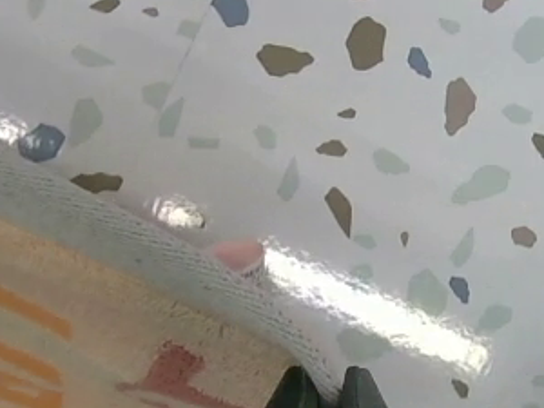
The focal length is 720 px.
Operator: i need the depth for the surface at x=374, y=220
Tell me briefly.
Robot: Depth: 26.2 cm.
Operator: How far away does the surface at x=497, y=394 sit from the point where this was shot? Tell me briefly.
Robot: 26.2 cm.
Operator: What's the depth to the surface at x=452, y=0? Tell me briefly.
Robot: Estimated at 26.9 cm.
